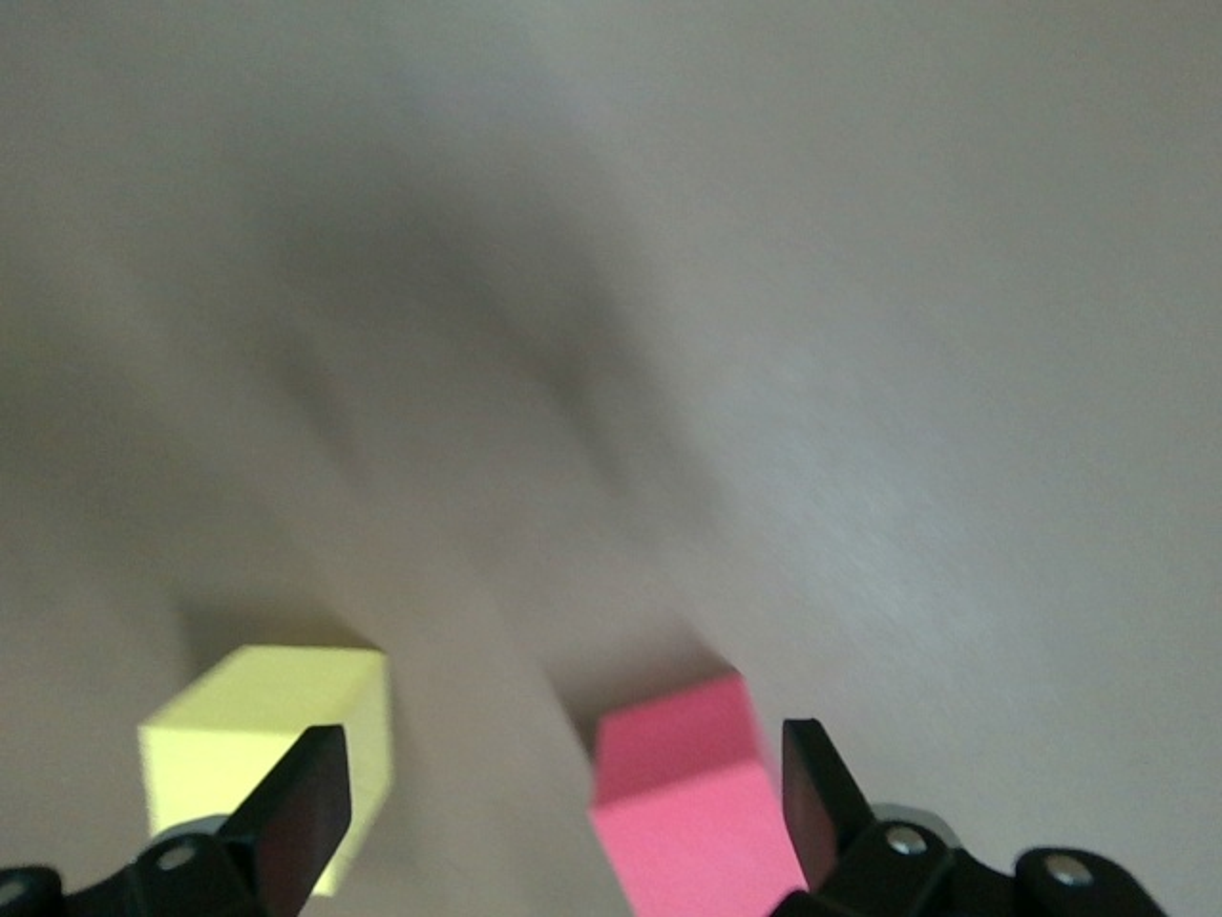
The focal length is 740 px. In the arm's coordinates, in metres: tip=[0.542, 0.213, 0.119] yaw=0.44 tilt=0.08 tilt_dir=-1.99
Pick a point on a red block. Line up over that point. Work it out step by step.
Red block: at (684, 810)
Going straight down, the gripper lands at: (603, 563)
Error right in the picture ≈ 0.029 m
Error up in the picture ≈ -0.063 m
Picture right, in the arm's axes = (cos(yaw), sin(yaw)) = (cos(0.44), sin(0.44)) = (0.905, 0.426)
Picture up, in the arm's axes = (-sin(yaw), cos(yaw)) = (-0.426, 0.905)
Move = error right * picture right + error up * picture up = 0.029 * (0.905, 0.426) + (-0.063) * (-0.426, 0.905) = (0.053, -0.045) m
Goal = tip + move = (0.542, 0.213) + (0.053, -0.045) = (0.595, 0.168) m
Length of the move = sqrt(0.053^2 + (-0.045)^2) = 0.070 m
Lined up already (within 0.02 m)? 0.070 >= 0.02, so no
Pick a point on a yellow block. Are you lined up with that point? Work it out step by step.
Yellow block: at (222, 734)
Going straight down, the gripper lands at: (603, 563)
Error right in the picture ≈ -0.121 m
Error up in the picture ≈ -0.039 m
Picture right, in the arm's axes = (cos(yaw), sin(yaw)) = (cos(0.44), sin(0.44)) = (0.905, 0.426)
Picture up, in the arm's axes = (-sin(yaw), cos(yaw)) = (-0.426, 0.905)
Move = error right * picture right + error up * picture up = -0.121 * (0.905, 0.426) + (-0.039) * (-0.426, 0.905) = (-0.093, -0.087) m
Goal = tip + move = (0.542, 0.213) + (-0.093, -0.087) = (0.449, 0.126) m
Length of the move = sqrt((-0.093)^2 + (-0.087)^2) = 0.127 m
Lined up (within 0.02 m)? 0.127 >= 0.02, so no
